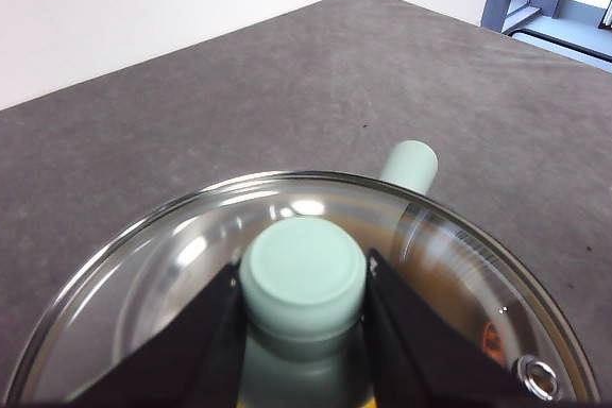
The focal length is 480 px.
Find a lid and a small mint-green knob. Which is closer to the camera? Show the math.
Lid: at (130, 290), depth ≈ 15.7 cm
Small mint-green knob: at (302, 269), depth ≈ 10.7 cm
Comparison: 10.7 < 15.7
Closer to the camera: small mint-green knob
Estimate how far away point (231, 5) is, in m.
0.72
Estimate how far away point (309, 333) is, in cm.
10.1
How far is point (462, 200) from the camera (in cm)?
46.2
